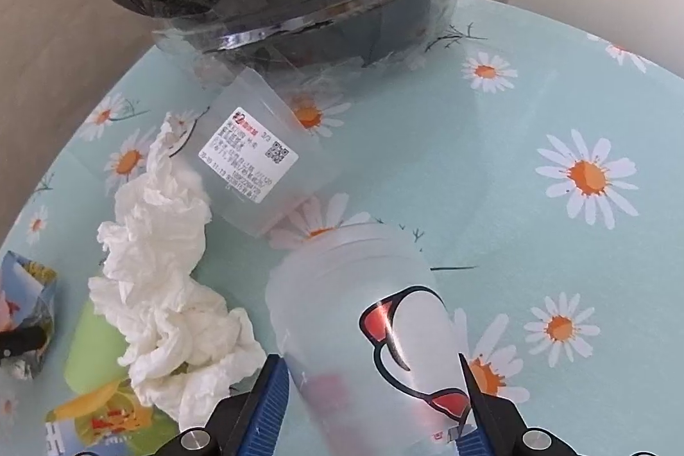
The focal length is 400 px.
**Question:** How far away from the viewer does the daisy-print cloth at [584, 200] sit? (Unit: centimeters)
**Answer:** 19.2 centimeters.

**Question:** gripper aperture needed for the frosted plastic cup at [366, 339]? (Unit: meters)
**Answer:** 0.050 meters.

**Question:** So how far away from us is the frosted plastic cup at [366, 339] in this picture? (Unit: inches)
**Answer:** 4.2 inches.

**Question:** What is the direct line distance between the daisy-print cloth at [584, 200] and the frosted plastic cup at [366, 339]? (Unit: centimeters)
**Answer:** 16.0 centimeters.

